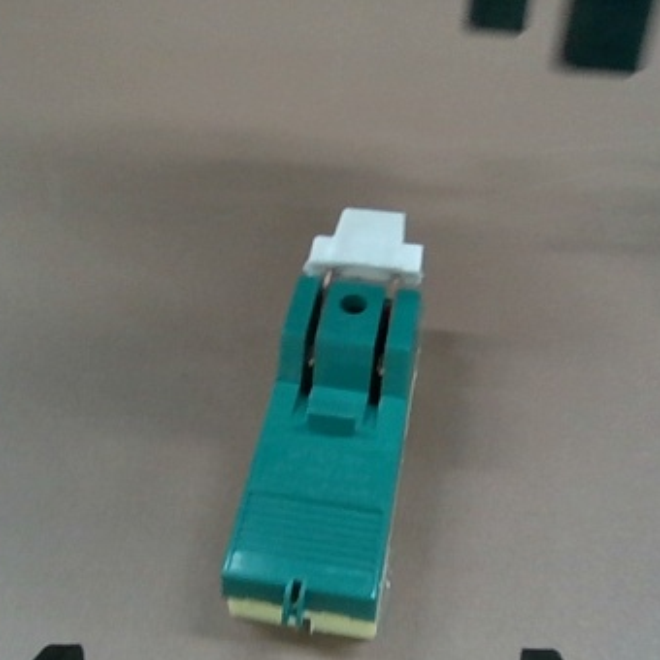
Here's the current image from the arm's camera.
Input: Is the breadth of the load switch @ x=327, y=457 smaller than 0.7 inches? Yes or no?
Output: no
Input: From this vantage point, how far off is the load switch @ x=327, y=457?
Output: 22.3 centimetres, roughly.
